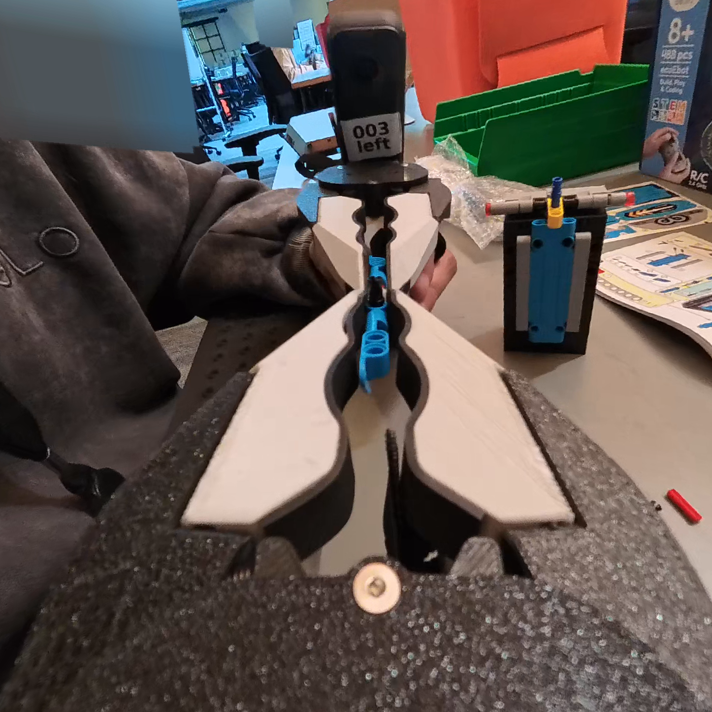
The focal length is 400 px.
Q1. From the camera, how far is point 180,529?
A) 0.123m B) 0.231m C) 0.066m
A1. C)

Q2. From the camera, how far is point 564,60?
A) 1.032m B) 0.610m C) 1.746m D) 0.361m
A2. B)

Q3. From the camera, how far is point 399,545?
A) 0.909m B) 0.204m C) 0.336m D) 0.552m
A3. B)

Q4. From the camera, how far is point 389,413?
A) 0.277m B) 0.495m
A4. A)

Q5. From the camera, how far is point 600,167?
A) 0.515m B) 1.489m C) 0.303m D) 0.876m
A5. A)

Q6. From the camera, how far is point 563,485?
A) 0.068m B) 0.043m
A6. A)

